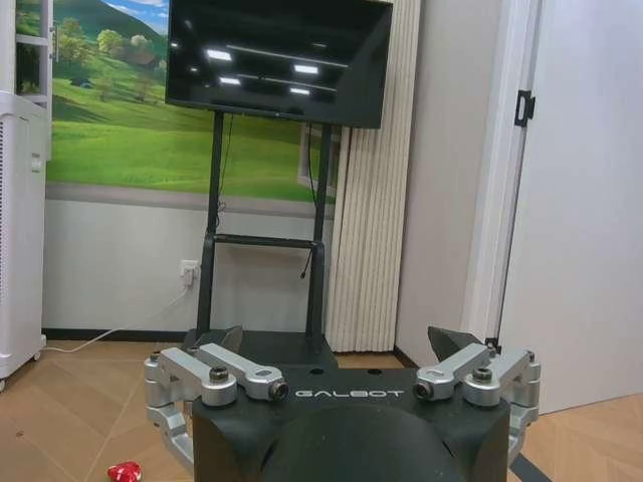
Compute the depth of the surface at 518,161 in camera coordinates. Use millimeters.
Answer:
Around 1453 mm.
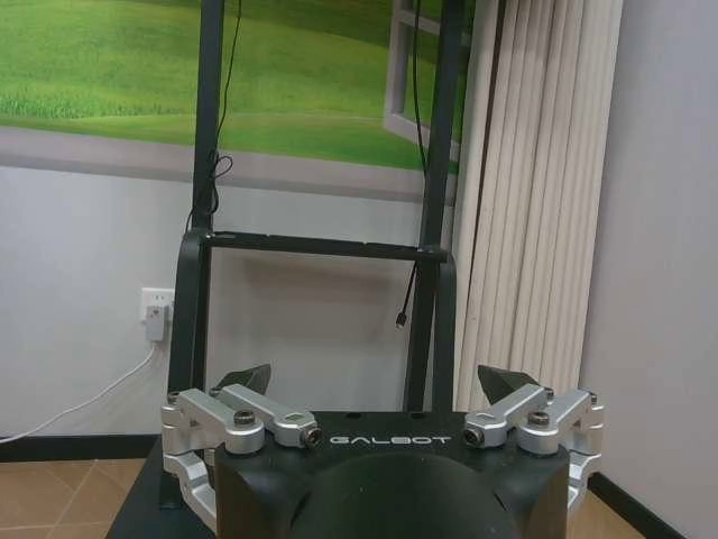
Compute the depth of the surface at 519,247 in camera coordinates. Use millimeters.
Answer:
Around 1075 mm.
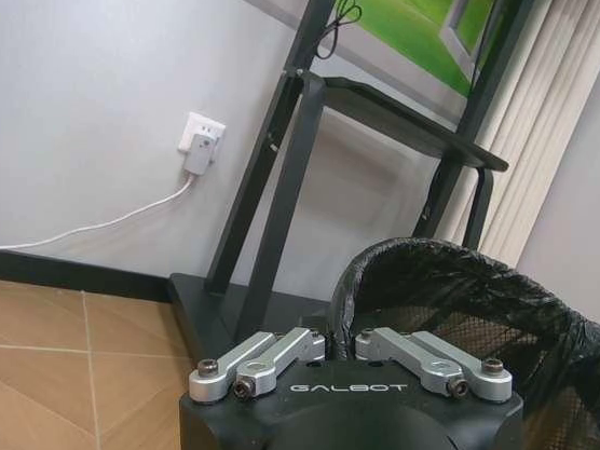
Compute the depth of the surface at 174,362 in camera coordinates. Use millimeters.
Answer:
Around 784 mm.
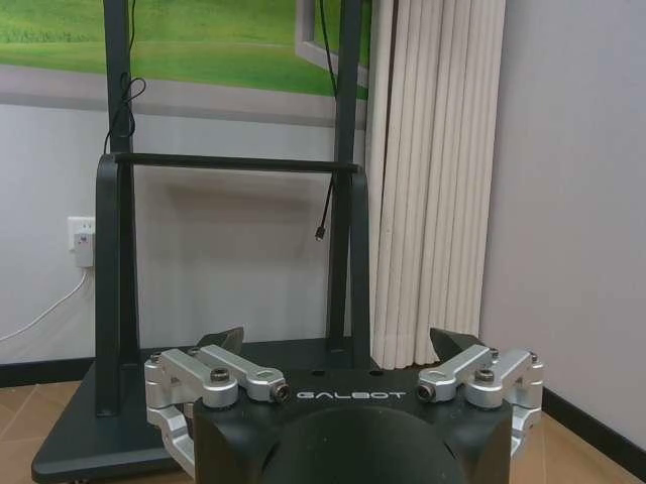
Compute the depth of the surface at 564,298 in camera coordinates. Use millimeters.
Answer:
Around 943 mm.
